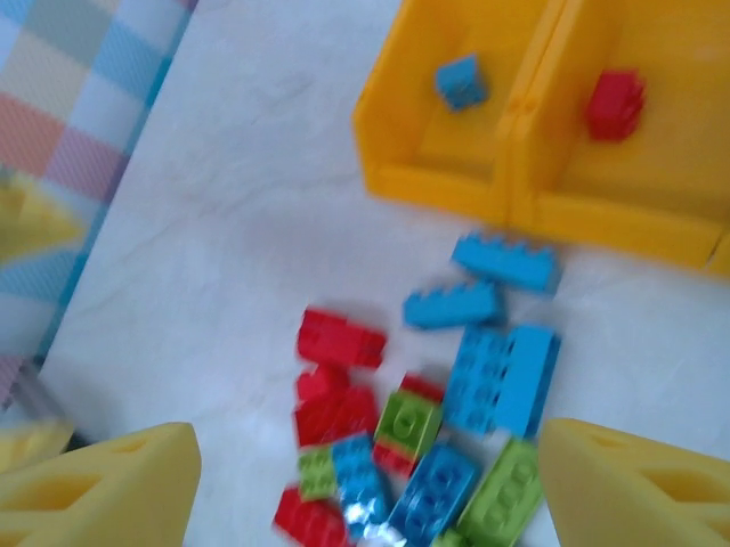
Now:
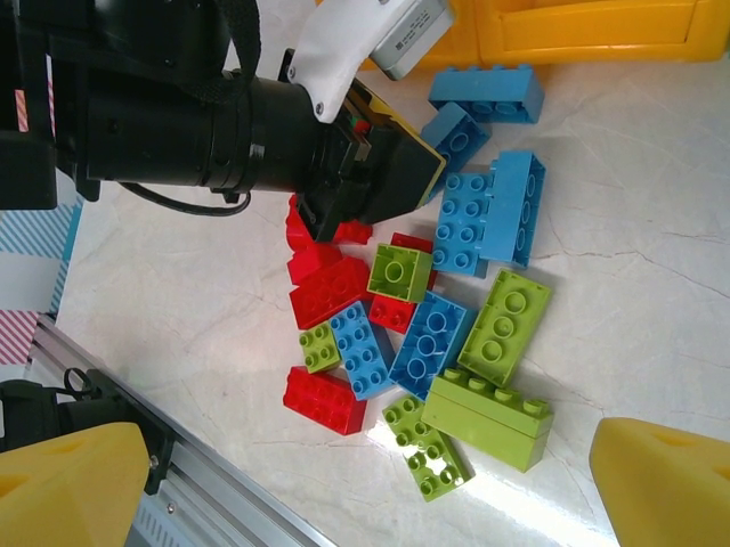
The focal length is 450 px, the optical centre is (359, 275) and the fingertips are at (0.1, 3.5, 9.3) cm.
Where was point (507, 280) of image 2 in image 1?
[515, 449]
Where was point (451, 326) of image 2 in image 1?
[456, 485]
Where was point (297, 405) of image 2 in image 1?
[287, 528]
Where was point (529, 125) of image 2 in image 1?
[549, 295]
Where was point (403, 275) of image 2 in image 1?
[413, 430]
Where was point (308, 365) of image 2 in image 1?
[303, 490]
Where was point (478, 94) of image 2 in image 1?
[500, 268]
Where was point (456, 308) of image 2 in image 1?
[463, 467]
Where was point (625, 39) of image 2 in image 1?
[649, 248]
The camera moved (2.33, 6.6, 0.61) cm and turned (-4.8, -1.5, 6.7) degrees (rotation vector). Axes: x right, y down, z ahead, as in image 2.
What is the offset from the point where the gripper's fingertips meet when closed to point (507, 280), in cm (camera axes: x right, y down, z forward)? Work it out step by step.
Match in image 1: (515, 449)
Lens distortion: small
Corrected for the turn = (515, 449) rotated by (4.8, 1.5, -6.7) degrees = (541, 389)
Disparity in y = 389 - 280 = 109 px
Pixels from centre = 389 - 275 = 114 px
Depth = (focal length * move down - pixels from centre * move ahead) / disparity = (450 * 6.6 - 114 * 0.61) / 109 = (2970 - 69.54) / 109 = 2900.46 / 109 = 26.6 cm
Right of the camera = (x - centre x) * depth / focal length = (507 - 359) * 26.6 / 450 = 8.7 cm
Down from the camera = (y - centre y) * depth / focal length = (280 - 275) * 26.6 / 450 = 0.3 cm
From the fingertips = (right, down, depth) - fingertips = (8.7, 0.3, 26.6) - (0.1, 3.5, 9.3) = (8.6, -3.2, 17.3) cm
Between the fingers? no
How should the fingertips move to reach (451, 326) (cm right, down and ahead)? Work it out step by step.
Match in image 1: (456, 485)
Lens distortion: small
Corrected for the turn = (456, 485) rotated by (4.8, 1.5, -6.7) degrees = (486, 429)
Disparity in y = 429 - 326 = 103 px
Pixels from centre = 429 - 275 = 154 px
Depth = (focal length * move down - pixels from centre * move ahead) / disparity = (450 * 6.6 - 154 * 0.61) / 103 = (2970 - 93.94) / 103 = 2876.06 / 103 = 27.9 cm
Right of the camera = (x - centre x) * depth / focal length = (451 - 359) * 27.9 / 450 = 5.7 cm
Down from the camera = (y - centre y) * depth / focal length = (326 - 275) * 27.9 / 450 = 3.2 cm
From the fingertips = (right, down, depth) - fingertips = (5.7, 3.2, 27.9) - (0.1, 3.5, 9.3) = (5.6, -0.3, 18.6) cm
Between the fingers? no
